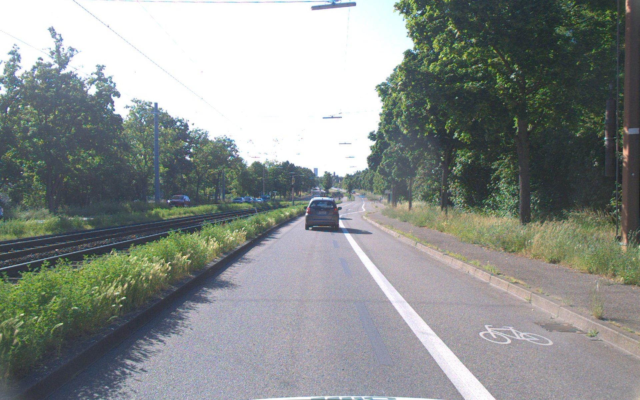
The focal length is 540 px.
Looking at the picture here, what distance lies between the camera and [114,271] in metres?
6.75

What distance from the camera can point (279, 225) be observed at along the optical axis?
27.9 metres

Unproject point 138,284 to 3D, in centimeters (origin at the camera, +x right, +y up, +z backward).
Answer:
(-241, -108, -695)

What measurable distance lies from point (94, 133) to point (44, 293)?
33.1m

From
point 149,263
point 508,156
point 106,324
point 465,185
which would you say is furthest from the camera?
point 465,185

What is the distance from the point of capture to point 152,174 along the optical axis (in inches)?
2713

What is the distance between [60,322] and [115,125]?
114 feet

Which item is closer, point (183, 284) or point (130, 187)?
point (183, 284)

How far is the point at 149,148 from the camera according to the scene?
66.0 metres

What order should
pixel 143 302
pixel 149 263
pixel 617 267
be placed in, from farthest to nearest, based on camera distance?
pixel 617 267 → pixel 149 263 → pixel 143 302

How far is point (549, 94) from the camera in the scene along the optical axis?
15.3m

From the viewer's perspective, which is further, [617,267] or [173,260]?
[617,267]

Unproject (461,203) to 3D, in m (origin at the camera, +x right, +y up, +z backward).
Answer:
(10.06, -0.50, -39.81)

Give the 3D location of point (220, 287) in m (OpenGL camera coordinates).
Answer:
(-1.79, -1.47, -9.19)

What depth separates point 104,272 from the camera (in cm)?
643

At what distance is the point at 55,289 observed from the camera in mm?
5294

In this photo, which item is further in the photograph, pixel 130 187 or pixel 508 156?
pixel 130 187

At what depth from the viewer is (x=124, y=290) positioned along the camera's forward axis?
6.40 m

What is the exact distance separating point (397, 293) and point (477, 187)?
2916cm

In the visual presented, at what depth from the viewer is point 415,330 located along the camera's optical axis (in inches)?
247

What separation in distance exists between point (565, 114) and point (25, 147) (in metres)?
29.2

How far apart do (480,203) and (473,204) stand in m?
2.26

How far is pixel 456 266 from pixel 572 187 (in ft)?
53.1
